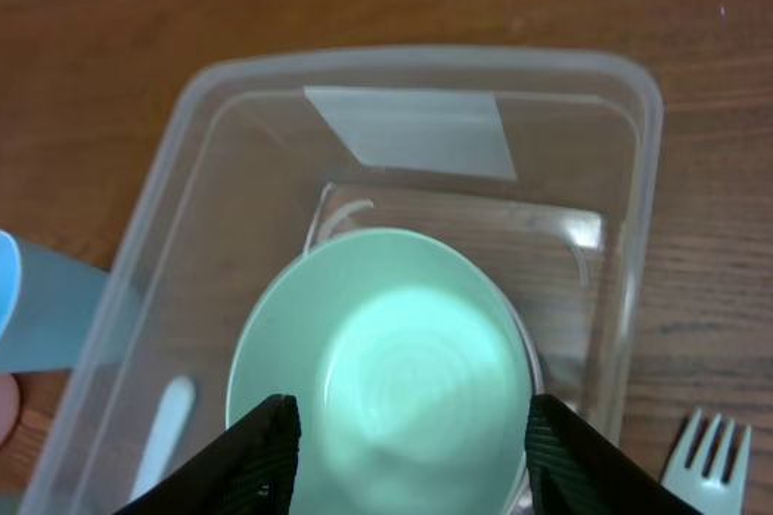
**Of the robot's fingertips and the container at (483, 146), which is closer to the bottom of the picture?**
the robot's fingertips

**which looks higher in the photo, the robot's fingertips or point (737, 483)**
the robot's fingertips

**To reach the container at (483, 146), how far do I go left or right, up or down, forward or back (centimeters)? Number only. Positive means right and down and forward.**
(3.2, -2.7, 12.5)

